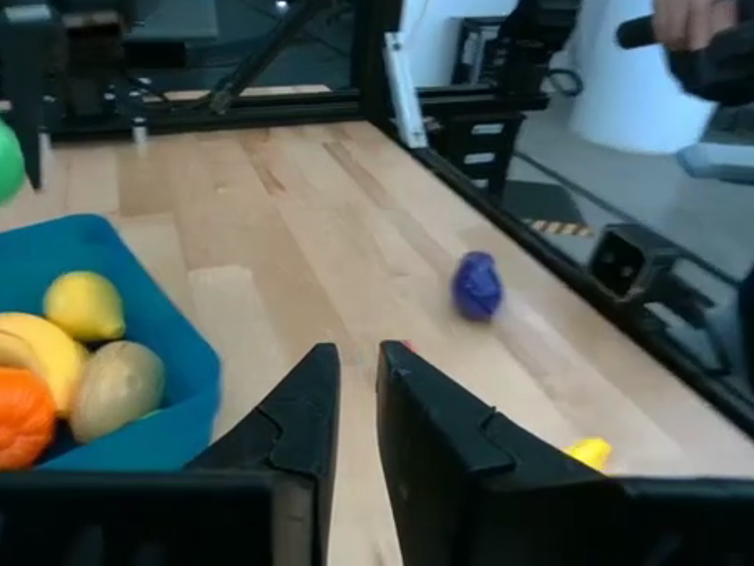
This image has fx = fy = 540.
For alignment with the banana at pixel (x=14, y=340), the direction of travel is left.
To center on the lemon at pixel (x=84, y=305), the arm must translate left.
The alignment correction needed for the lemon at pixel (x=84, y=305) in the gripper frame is 0.140 metres to the left and 0.067 metres down.
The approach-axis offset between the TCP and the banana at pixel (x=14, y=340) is 0.161 metres.
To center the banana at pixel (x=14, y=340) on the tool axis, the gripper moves 0.169 metres to the left and 0.077 metres down.
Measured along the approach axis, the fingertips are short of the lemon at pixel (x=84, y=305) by 0.186 metres.
